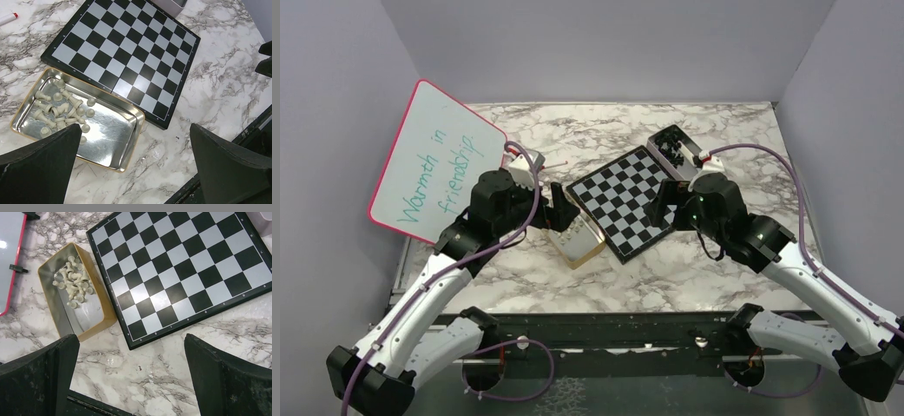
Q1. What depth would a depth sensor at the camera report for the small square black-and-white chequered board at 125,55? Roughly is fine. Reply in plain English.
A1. Close to 0.40 meters.

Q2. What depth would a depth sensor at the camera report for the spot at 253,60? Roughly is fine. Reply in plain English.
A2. Close to 0.58 meters.

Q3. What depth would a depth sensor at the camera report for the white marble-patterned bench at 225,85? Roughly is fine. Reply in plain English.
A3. Close to 0.51 meters.

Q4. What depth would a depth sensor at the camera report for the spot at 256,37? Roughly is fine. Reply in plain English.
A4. Close to 0.62 meters.

